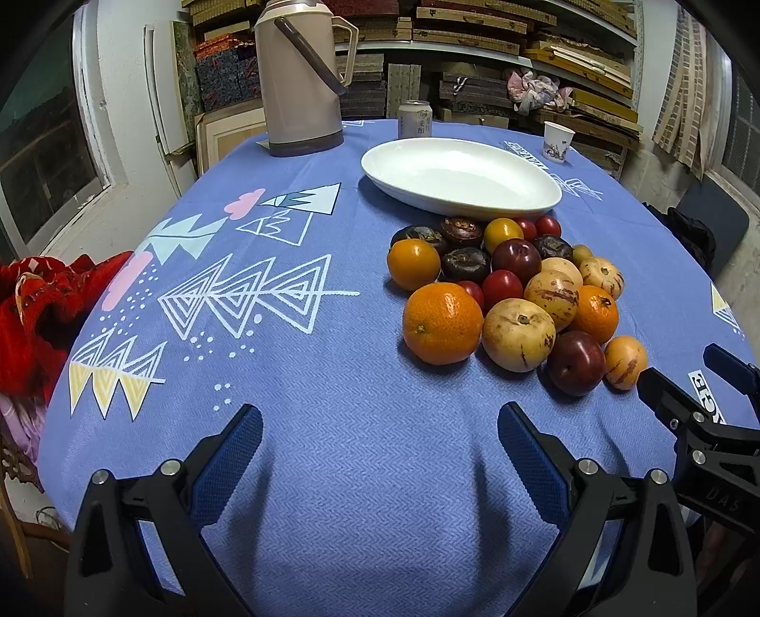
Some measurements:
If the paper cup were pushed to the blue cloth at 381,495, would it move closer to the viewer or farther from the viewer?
closer
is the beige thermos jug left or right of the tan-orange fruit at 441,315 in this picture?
left
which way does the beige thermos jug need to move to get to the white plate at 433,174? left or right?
right
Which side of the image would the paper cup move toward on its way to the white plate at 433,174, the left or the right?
left
